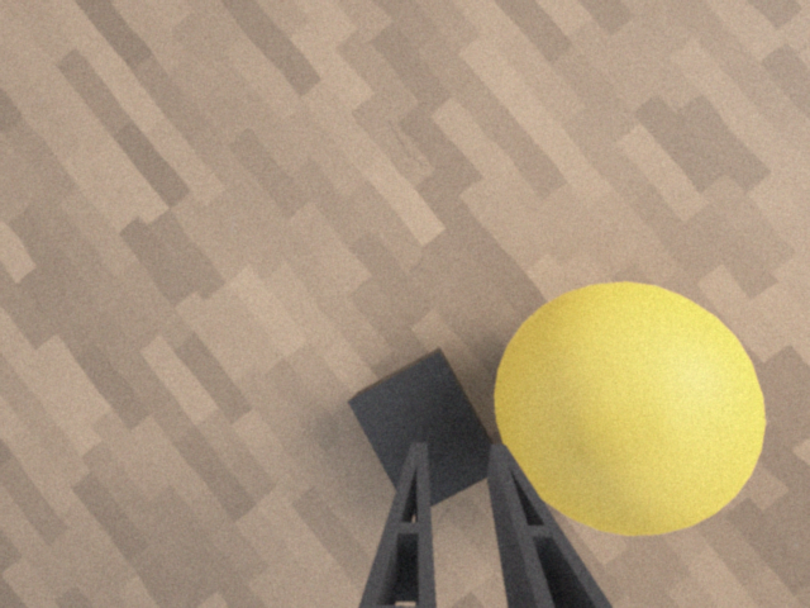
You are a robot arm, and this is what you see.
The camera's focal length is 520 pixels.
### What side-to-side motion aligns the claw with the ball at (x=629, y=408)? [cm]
3.1 to the right

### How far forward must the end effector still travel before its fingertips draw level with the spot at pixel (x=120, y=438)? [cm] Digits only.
5.4

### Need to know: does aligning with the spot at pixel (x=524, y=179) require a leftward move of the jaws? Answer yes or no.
No.

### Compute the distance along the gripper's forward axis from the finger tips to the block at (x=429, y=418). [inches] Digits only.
1.4

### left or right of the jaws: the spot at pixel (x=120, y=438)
left

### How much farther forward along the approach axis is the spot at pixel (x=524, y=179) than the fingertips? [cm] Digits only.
7.5

